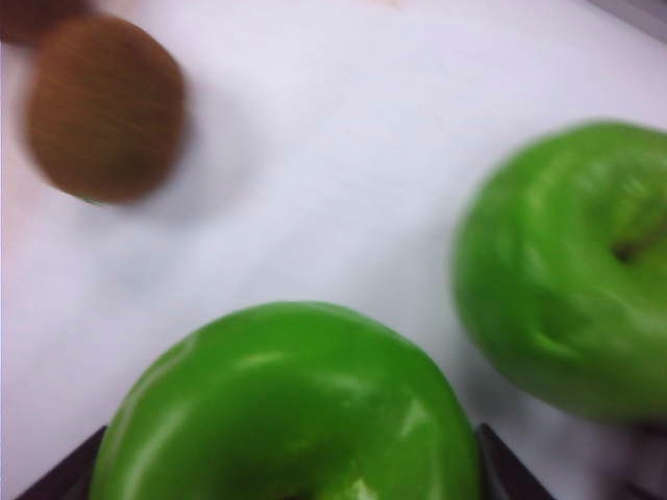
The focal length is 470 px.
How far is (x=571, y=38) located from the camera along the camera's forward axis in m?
0.204

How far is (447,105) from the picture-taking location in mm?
203

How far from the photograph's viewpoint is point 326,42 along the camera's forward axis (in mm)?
219

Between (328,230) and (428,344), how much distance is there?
2.36 inches

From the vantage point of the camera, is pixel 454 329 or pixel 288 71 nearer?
pixel 454 329

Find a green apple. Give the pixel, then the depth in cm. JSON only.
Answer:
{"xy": [287, 407], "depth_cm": 8.2}

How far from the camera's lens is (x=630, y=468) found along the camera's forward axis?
15.7 cm

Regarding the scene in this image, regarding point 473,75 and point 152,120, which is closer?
point 152,120

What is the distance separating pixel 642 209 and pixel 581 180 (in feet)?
0.050

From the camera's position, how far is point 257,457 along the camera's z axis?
0.266 feet

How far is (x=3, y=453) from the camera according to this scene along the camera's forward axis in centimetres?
18.8

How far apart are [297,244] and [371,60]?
9.0cm

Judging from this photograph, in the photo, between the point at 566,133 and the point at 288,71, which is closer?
the point at 566,133

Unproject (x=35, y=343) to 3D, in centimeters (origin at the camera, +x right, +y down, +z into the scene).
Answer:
(-12.7, 4.0, 19.8)

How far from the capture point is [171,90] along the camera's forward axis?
181mm

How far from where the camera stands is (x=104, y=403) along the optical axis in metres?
0.188

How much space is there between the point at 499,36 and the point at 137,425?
8.09 inches

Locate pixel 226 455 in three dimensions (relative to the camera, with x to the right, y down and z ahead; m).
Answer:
(-0.019, 0.035, 0.079)
